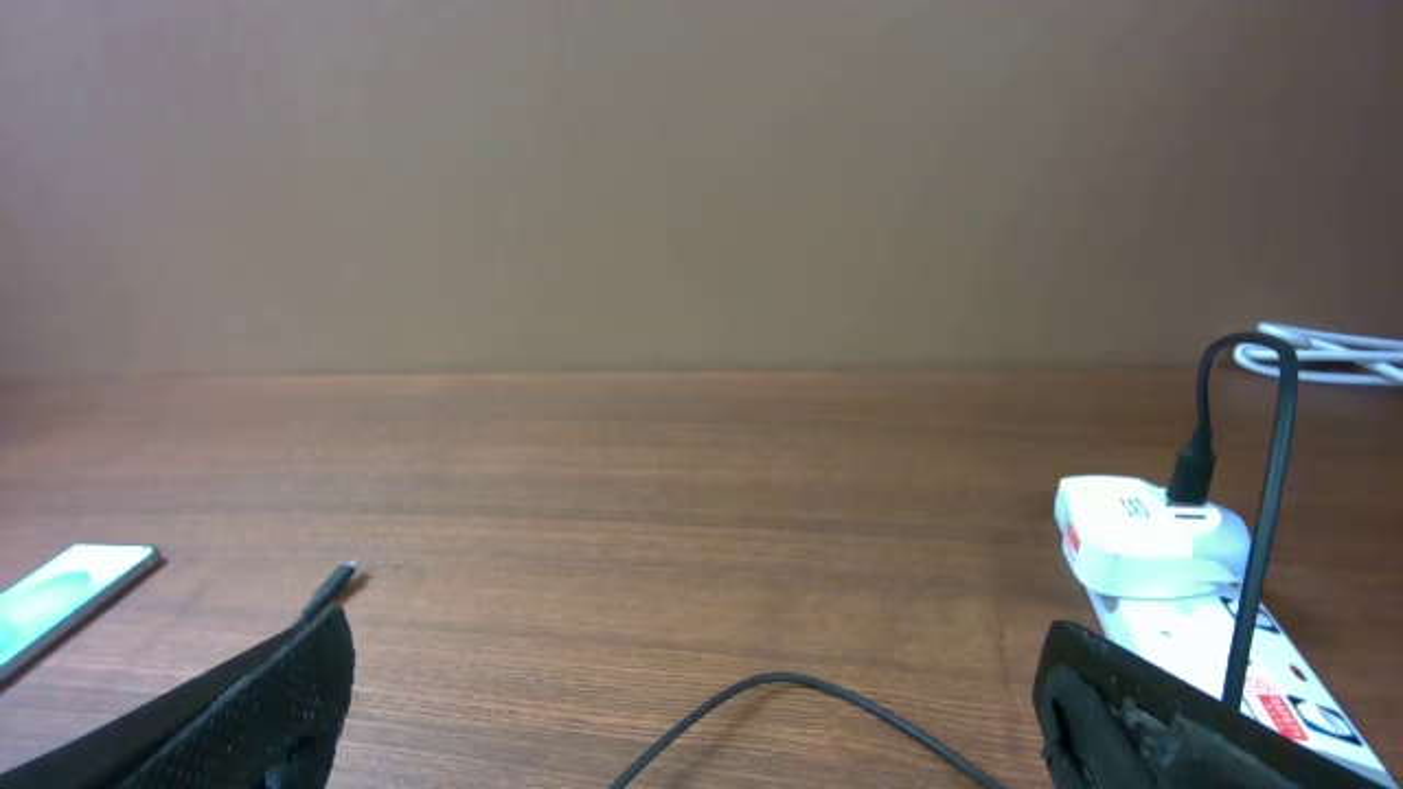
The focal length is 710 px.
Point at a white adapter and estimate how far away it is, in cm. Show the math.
Location: (1151, 549)
Edges: (1153, 485), (1153, 597)
Size in pixels = 597 − 485 = 112 px
Physical size ≈ 5.1 cm
Distance = focal length × physical size / size in pixels = 710 × 5.1 / 112 = 32.3 cm
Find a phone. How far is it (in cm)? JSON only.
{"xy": [66, 590], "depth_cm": 41.3}
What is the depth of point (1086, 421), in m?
0.506
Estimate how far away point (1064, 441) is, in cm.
48.5
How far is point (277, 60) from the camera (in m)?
0.591
